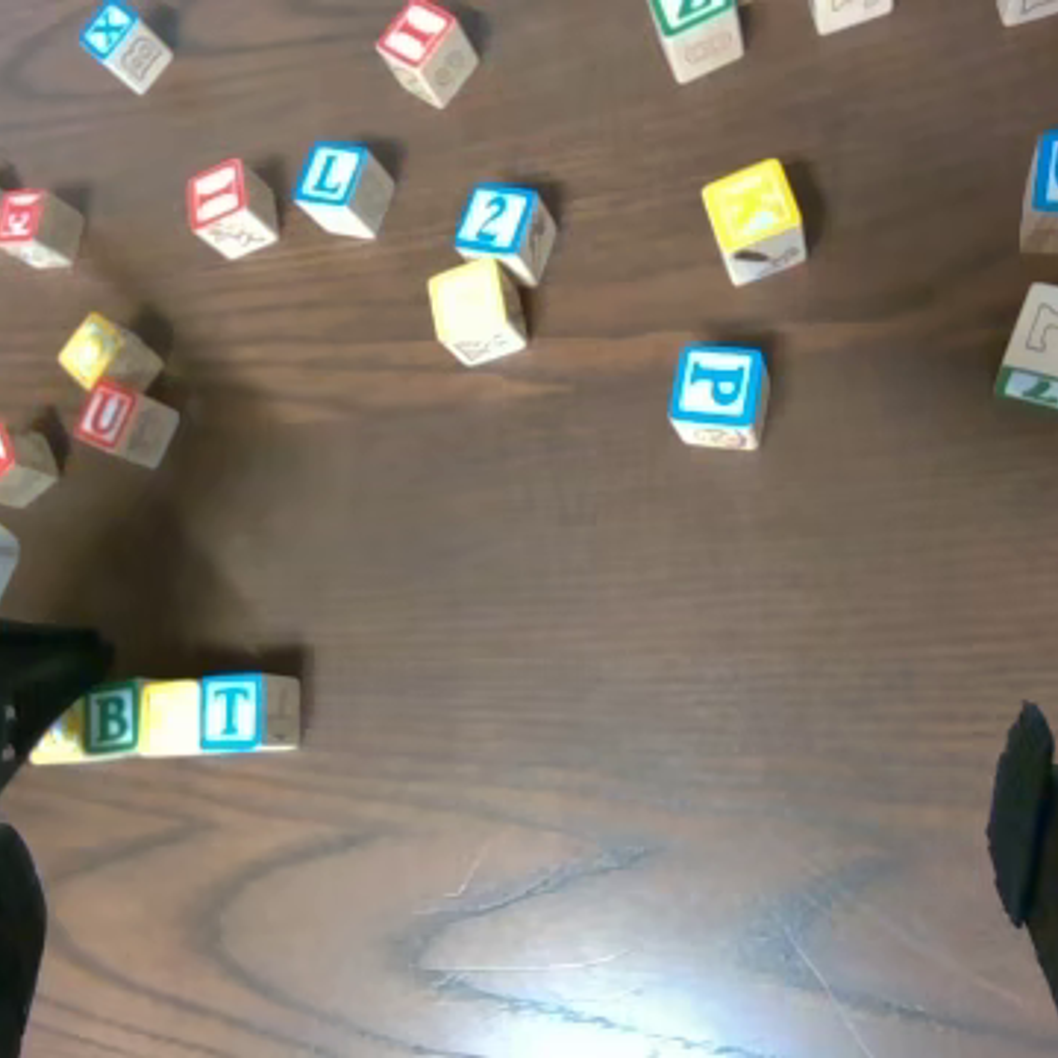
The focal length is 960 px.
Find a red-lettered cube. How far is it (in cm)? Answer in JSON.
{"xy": [230, 195], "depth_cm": 44.4}
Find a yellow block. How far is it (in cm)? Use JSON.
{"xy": [747, 201], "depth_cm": 35.3}
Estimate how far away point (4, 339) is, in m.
0.524
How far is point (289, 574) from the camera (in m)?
0.425
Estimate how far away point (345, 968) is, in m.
0.376
